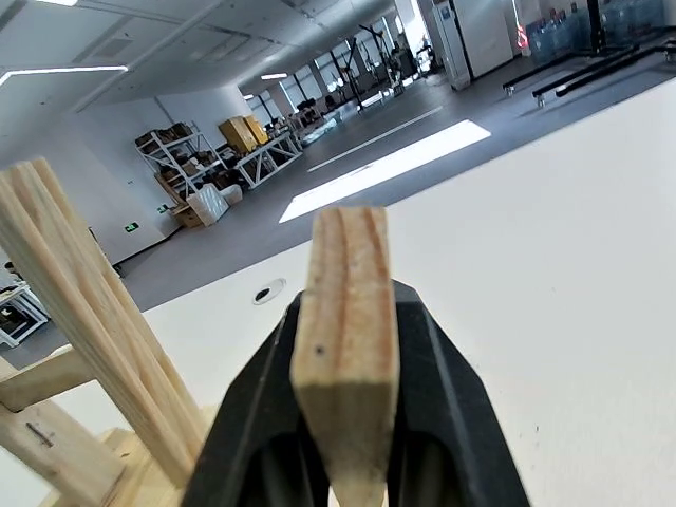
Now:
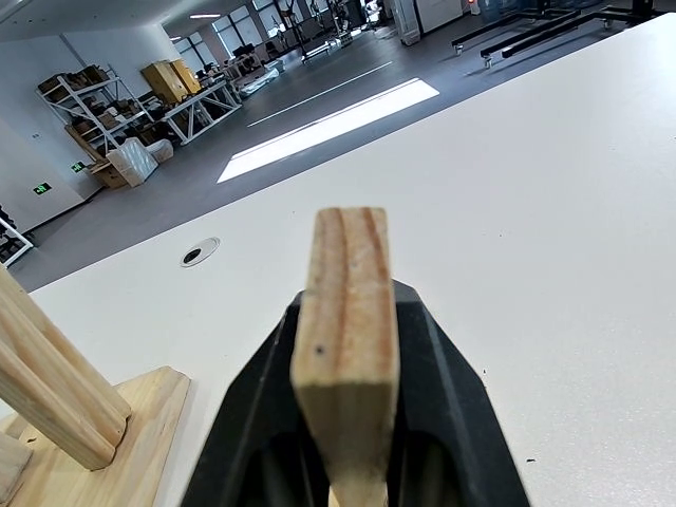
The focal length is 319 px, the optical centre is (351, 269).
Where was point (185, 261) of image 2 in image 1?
[256, 299]
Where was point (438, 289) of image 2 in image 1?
[495, 339]
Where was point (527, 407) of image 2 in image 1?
[587, 465]
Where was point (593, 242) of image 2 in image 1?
[655, 298]
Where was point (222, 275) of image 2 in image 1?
hidden
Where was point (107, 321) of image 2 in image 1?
[188, 350]
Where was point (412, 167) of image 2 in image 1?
[466, 216]
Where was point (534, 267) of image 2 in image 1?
[595, 322]
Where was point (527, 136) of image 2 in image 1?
[584, 187]
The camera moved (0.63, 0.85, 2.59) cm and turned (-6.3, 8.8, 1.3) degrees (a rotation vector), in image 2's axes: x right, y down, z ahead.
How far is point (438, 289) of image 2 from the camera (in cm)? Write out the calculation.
In image 1: (495, 339)
Lens distortion: small
Without the rotation = (495, 339) rotated by (6.3, -8.8, -1.3) degrees = (439, 298)
Shift in y = 298 - 289 = 9 px, too small to triangulate
Depth: about 23.5 cm
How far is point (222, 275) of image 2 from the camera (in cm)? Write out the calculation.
In image 1: hidden, so can't triangulate
Depth: about 37.4 cm
